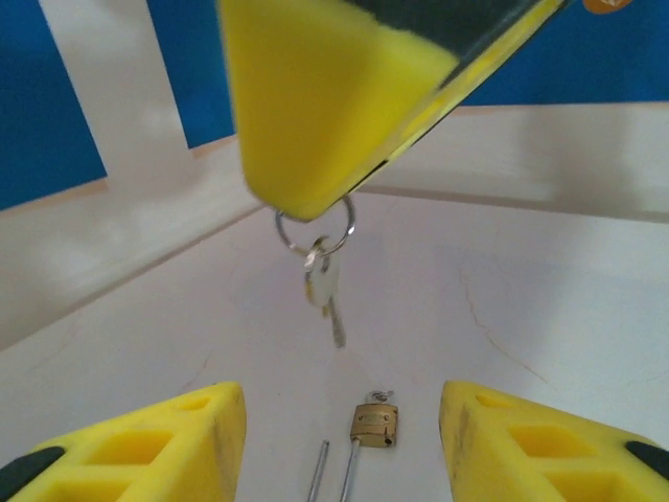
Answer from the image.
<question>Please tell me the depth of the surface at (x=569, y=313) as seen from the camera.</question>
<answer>About 36 centimeters.</answer>
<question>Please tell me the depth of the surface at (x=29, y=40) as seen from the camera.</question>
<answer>About 43 centimeters.</answer>
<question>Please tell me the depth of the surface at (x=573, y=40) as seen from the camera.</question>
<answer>About 52 centimeters.</answer>
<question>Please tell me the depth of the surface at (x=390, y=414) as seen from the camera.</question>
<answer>About 28 centimeters.</answer>
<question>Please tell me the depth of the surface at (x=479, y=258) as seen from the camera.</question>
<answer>About 46 centimeters.</answer>
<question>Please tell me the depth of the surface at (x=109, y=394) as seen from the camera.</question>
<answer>About 35 centimeters.</answer>
